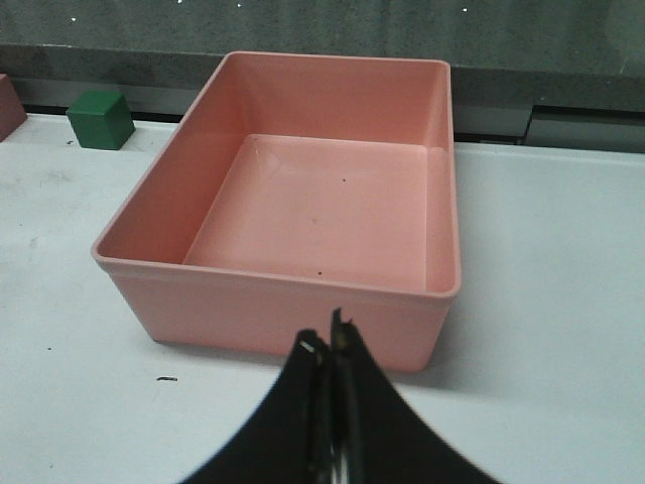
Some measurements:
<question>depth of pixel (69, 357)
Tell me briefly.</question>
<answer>Somewhere near 38.6 cm.</answer>
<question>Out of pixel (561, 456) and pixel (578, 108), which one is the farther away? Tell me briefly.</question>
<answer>My answer is pixel (578, 108).</answer>
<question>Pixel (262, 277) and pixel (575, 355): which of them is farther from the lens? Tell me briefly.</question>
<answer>I'd go with pixel (575, 355).</answer>
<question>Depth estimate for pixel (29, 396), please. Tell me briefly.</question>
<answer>Its depth is about 36.2 cm.</answer>
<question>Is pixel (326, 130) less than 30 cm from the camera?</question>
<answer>No</answer>
